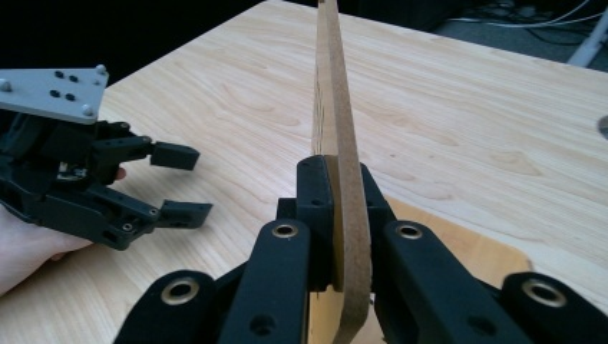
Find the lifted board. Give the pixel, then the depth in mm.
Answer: 337,129, 86 millimetres
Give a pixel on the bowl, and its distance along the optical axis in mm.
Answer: no bowl in this image
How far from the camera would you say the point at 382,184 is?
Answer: 267 millimetres
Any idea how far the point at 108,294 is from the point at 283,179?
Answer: 164 millimetres
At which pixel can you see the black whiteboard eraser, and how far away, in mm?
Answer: no black whiteboard eraser in view
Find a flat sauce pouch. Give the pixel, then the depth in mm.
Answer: flat sauce pouch not visible
